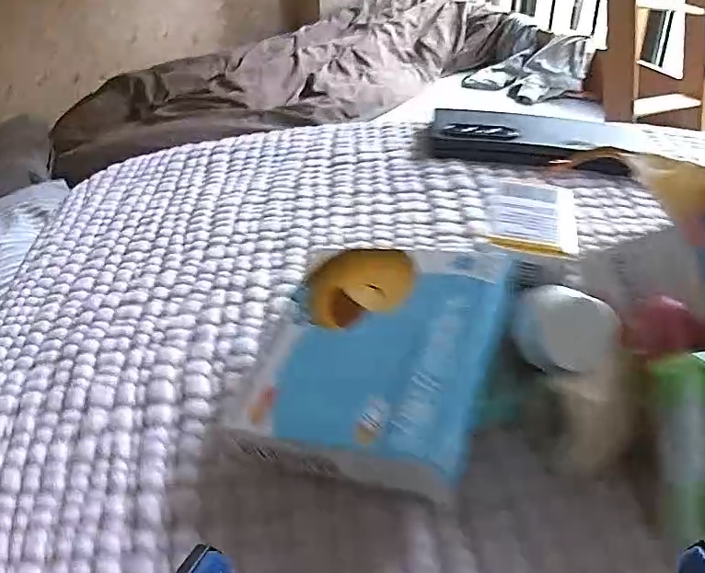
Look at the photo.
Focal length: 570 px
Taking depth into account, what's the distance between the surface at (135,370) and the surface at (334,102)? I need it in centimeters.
146.3 centimeters
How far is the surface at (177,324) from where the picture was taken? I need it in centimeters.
25.1 centimeters
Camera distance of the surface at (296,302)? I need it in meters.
0.201 meters
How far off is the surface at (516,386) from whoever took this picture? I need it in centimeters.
17.8 centimeters
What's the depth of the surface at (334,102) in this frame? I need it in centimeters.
158.0 centimeters
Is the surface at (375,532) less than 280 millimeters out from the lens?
yes
